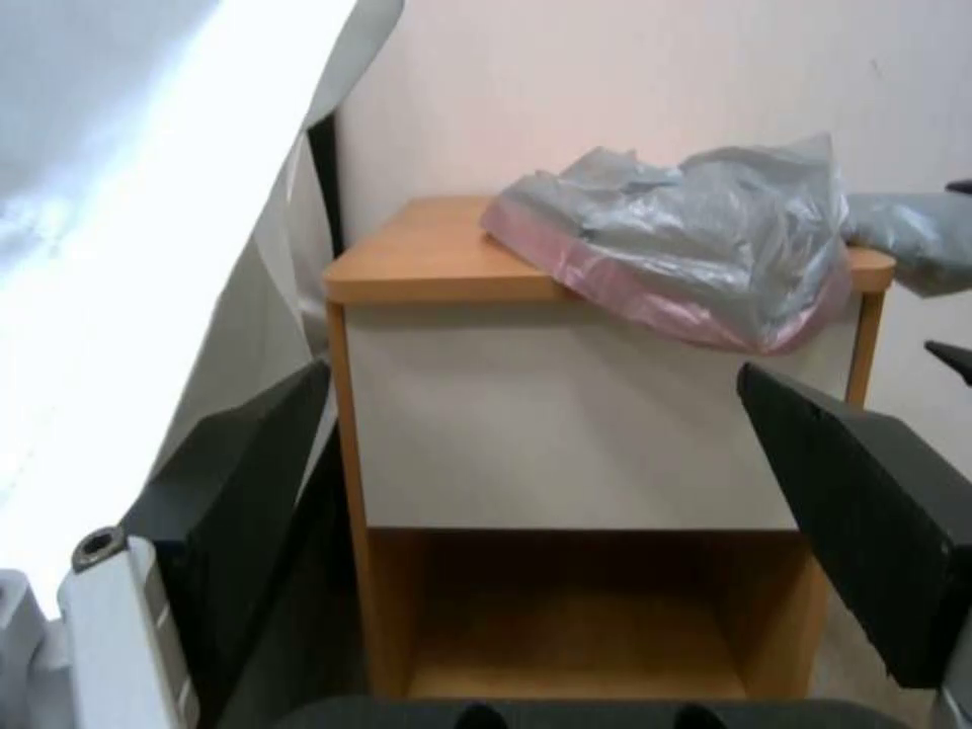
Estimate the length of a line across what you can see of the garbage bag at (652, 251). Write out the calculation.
Real size ≈ 18.4 cm
Edges: (524, 258), (843, 242)
Apparent size = √((843 - 524)² + (258 - 242)²) = 319 px
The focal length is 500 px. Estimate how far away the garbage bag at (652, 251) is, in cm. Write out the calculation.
Distance = focal length × real size / apparent size = 500 × 18.4 / 319 = 28.8 cm
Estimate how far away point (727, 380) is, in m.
0.338
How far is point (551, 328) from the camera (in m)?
0.332
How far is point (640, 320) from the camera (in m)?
0.292
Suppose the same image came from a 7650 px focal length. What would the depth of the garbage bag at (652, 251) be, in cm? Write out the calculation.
Distance = focal length × real size / apparent size = 7650 × 18.4 / 319 = 441.3 cm
